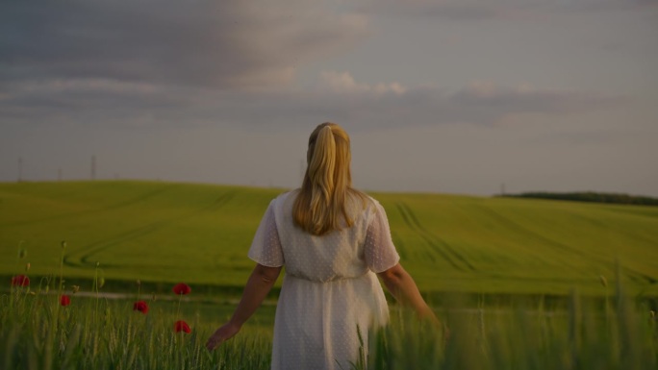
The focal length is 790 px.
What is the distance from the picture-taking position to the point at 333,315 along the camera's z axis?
450 cm

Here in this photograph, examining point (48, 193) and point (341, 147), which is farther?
point (48, 193)

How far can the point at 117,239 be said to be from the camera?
105ft

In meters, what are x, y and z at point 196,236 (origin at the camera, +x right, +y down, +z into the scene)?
(-5.39, 2.11, 32.00)

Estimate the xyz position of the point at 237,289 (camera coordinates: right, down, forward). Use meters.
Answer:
(-2.74, 3.12, 23.42)

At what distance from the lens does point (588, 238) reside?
37938mm

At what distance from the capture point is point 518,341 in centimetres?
106

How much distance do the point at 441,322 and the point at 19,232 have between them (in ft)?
115

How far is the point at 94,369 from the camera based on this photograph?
2949mm

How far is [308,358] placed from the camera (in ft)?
14.9

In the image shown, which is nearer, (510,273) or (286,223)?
(286,223)

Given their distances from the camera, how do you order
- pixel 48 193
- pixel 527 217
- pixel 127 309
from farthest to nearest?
pixel 48 193
pixel 527 217
pixel 127 309

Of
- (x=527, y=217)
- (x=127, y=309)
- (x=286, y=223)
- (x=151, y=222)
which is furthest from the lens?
(x=527, y=217)

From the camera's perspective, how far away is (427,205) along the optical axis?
154 feet

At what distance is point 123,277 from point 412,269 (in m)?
9.44

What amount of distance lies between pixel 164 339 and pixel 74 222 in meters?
33.3

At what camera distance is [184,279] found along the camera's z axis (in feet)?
79.7

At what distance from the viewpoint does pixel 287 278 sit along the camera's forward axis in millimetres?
4621

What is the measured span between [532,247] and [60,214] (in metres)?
23.7

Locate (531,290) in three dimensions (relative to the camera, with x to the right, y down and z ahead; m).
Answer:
(6.32, 3.30, 24.52)

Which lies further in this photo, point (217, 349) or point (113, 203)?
point (113, 203)

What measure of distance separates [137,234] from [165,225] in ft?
10.4

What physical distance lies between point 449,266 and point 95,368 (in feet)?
8.02
